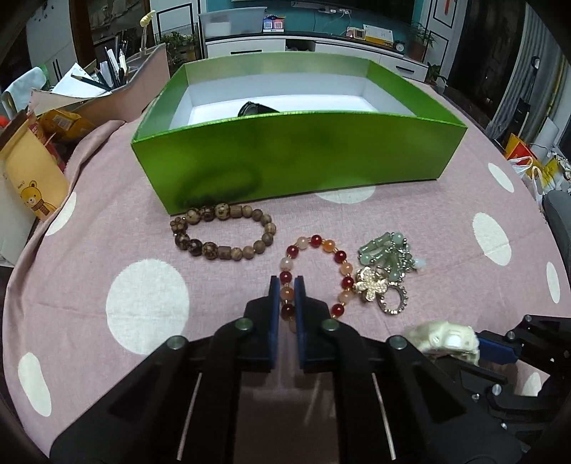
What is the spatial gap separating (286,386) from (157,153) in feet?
0.506

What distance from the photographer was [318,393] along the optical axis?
96 mm

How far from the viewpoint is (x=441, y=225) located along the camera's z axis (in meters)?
0.165

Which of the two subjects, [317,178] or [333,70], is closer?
[317,178]

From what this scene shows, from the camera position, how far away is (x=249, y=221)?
16.0cm

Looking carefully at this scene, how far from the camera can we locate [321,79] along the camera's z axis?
0.271 m

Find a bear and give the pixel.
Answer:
[32, 196]

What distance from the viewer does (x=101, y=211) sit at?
0.521 ft

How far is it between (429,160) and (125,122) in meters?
0.430

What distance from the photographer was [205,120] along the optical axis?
0.791 feet

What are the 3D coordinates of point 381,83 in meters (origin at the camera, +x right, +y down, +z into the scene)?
(0.138, -0.205, 0.244)

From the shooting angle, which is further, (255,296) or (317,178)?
(317,178)

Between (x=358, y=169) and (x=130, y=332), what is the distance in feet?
0.675

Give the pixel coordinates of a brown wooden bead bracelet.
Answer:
(222, 211)

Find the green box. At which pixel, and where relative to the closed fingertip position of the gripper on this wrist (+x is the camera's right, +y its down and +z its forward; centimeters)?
(303,161), offset (1.3, -7.9, 1.4)

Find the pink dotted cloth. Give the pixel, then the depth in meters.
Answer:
[107, 232], 0.147 meters

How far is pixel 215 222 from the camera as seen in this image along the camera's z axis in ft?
0.518

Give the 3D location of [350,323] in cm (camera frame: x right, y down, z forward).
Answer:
(4.0, 5.9, 12.0)

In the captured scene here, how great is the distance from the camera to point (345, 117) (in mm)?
119

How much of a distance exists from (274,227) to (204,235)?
5.1cm

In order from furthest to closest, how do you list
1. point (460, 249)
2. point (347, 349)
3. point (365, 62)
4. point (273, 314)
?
point (365, 62) → point (460, 249) → point (273, 314) → point (347, 349)
